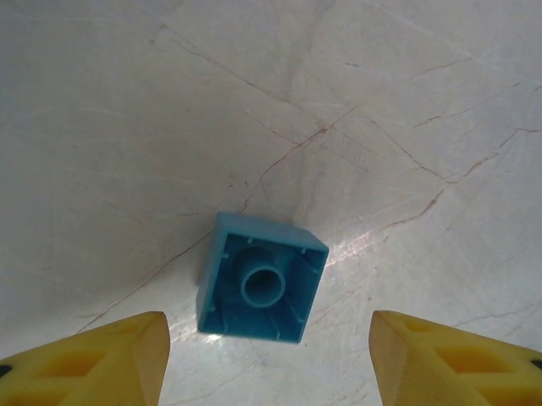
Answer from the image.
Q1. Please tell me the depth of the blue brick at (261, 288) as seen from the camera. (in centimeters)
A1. 10.1 cm

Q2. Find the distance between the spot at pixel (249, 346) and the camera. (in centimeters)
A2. 12.4 cm

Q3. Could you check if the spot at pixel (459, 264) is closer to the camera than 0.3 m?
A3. yes

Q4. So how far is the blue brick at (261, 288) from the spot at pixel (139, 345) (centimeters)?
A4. 3.9 cm

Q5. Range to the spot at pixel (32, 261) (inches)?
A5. 3.9 in

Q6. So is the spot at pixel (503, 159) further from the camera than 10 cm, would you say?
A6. yes

